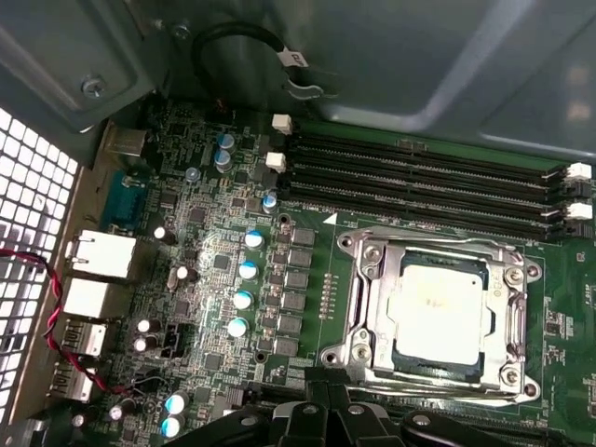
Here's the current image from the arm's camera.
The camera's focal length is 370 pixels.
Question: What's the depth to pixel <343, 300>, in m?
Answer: 0.177m

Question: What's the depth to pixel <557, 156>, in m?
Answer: 0.193m

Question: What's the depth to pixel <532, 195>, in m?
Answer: 0.187m

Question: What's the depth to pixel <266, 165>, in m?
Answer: 0.184m

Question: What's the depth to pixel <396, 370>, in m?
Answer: 0.168m

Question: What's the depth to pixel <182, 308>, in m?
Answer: 0.173m

